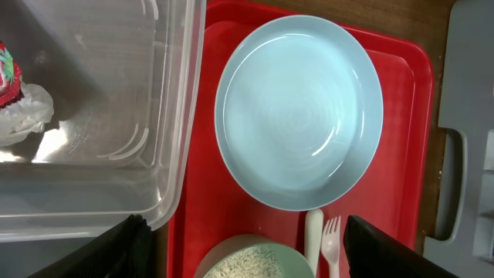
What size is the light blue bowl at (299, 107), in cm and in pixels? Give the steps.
Real size ≈ 18.4 cm
Edges: (298, 15), (298, 210)
Size in the image = 210 − 15 = 195 px
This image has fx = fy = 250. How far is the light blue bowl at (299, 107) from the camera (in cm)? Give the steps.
Distance from the camera = focal length × real size ÷ size in the image = 250 × 18.4 ÷ 195 = 23.6 cm
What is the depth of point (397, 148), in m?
0.31
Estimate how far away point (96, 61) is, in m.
0.20
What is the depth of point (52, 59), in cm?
18.5
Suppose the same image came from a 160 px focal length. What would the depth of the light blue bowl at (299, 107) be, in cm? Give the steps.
Distance from the camera = focal length × real size ÷ size in the image = 160 × 18.4 ÷ 195 = 15.1 cm
